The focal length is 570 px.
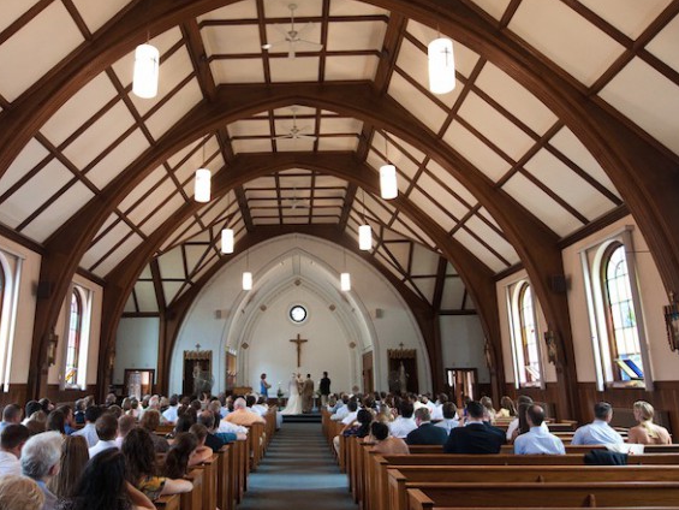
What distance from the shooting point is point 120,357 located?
1619 centimetres

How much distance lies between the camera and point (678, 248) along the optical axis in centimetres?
723

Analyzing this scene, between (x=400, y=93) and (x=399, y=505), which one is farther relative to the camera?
(x=400, y=93)

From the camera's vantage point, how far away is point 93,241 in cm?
998

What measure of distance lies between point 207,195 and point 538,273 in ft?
19.5

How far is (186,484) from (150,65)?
3839 millimetres

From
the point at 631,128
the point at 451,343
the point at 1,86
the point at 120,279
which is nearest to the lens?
the point at 1,86

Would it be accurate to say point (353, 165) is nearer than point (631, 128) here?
No

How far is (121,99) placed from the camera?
825 centimetres

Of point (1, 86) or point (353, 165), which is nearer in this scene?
point (1, 86)

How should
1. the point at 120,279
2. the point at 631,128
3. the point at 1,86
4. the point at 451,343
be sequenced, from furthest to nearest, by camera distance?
the point at 451,343
the point at 120,279
the point at 631,128
the point at 1,86

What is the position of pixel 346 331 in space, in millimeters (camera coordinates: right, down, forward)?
(154, 2612, 19512)

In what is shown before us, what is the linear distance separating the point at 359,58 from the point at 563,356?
6056mm

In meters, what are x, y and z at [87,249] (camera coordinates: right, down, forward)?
(-4.68, -0.10, 9.95)

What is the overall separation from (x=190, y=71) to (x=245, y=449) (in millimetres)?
5946

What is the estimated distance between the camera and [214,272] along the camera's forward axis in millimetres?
17154

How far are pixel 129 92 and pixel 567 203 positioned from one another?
23.2 feet

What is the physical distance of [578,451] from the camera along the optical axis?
5466 millimetres

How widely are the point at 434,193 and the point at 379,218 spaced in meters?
3.41

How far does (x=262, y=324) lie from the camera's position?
63.5 feet

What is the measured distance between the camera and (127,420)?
4.42m

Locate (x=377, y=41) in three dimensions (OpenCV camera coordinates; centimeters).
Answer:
(54, -332, 909)

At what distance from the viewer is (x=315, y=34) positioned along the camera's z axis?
8932 mm
